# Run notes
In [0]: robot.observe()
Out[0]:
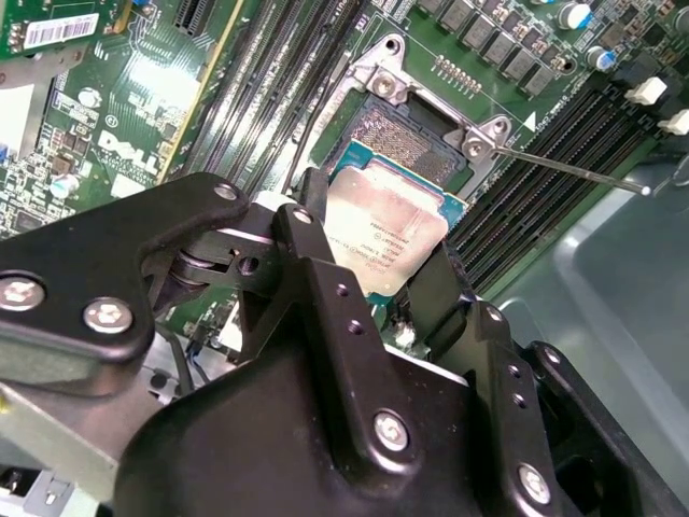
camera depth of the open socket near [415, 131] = 17.9cm
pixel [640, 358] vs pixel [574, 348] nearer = pixel [640, 358]
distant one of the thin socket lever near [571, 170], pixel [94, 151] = pixel [94, 151]
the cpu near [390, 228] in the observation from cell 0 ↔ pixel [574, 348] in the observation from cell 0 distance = 9.9cm
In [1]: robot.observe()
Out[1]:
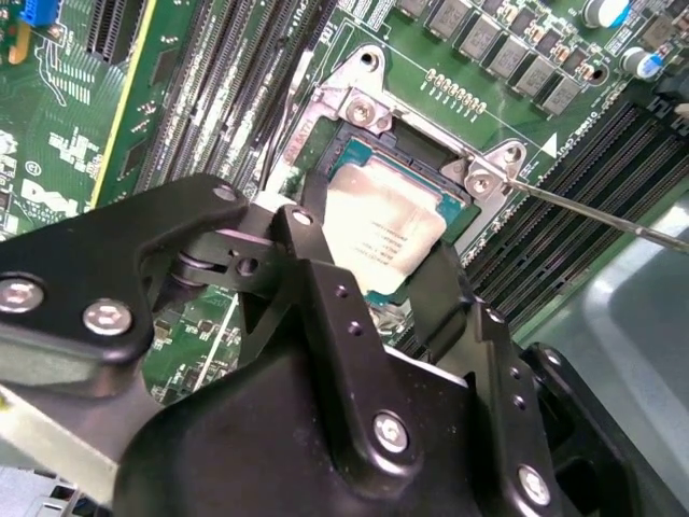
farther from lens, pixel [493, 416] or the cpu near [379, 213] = the cpu near [379, 213]
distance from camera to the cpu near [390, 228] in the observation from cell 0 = 14.3cm
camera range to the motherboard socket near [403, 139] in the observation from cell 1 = 13.9cm
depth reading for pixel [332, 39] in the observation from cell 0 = 16.1cm
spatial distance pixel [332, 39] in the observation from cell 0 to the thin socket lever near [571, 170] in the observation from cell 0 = 9.9cm
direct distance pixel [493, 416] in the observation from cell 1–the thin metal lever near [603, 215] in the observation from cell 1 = 6.3cm
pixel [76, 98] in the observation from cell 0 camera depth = 17.5cm
